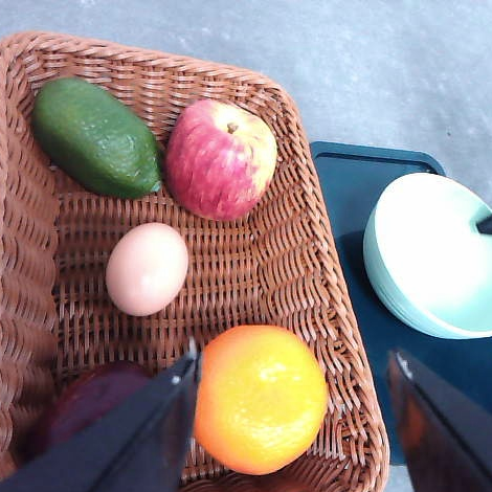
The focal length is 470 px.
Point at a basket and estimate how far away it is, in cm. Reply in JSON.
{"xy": [45, 321], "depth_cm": 25.9}
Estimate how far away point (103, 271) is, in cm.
29.6
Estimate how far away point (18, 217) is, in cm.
25.0
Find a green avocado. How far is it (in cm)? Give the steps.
Pixel: (89, 133)
Opposite edges: (71, 176), (125, 105)
Apparent span = √((125 - 71)² + (176 - 105)²) = 89 px
True span ≈ 5.5 cm
Distance from the camera = focal length · true span / apparent span = 470 · 5.5 / 89 = 29.0 cm
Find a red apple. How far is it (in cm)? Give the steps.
Pixel: (221, 149)
Opposite edges: (192, 212), (243, 110)
Apparent span = √((243 - 192)² + (212 - 110)²) = 114 px
True span ≈ 7.6 cm
Distance from the camera = focal length · true span / apparent span = 470 · 7.6 / 114 = 31.3 cm
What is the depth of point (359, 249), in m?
0.407
